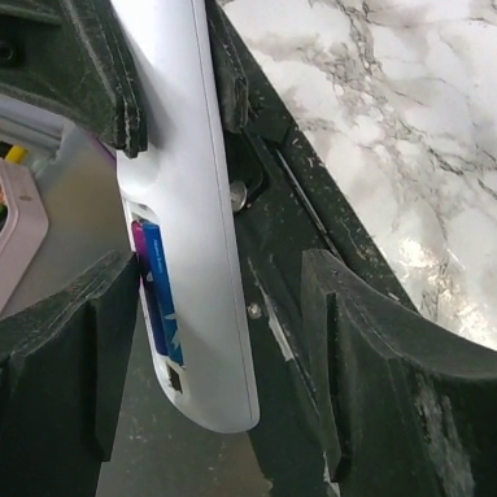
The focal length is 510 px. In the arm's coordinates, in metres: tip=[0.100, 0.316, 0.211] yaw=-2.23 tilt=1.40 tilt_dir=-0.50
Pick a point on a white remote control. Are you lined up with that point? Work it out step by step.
White remote control: pixel (174, 186)
Going straight down, the gripper lands at: (218, 262)
Error right in the image: about 0.015 m (as if seen from straight overhead; perspective puts the point's pixel left of the landing spot)
Error up in the image: about 0.008 m
Image right, in the arm's axes = (cos(yaw), sin(yaw)) = (cos(-2.23), sin(-2.23)) = (-0.612, -0.790)
Image up, in the arm's axes = (-sin(yaw), cos(yaw)) = (0.790, -0.612)
Move = error right * image right + error up * image up = 0.015 * (-0.612, -0.790) + 0.008 * (0.790, -0.612) = (-0.003, -0.017) m
New position = tip + move = (0.100, 0.316) + (-0.003, -0.017) = (0.097, 0.299) m
Distance to move = sqrt((-0.003)^2 + (-0.017)^2) = 0.017 m
Lined up (within 0.02 m)? 0.017 < 0.02, so yes
